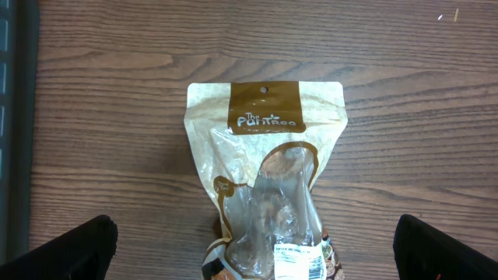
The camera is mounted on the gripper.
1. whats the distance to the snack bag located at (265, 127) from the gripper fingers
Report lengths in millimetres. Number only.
141
